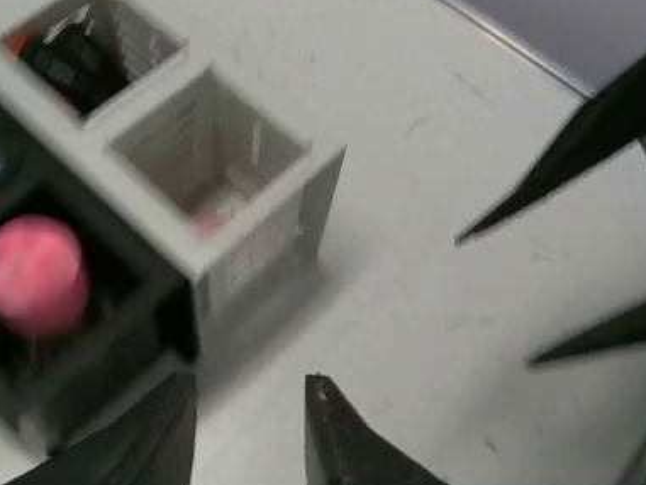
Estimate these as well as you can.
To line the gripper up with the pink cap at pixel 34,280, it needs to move 94 mm to the left.
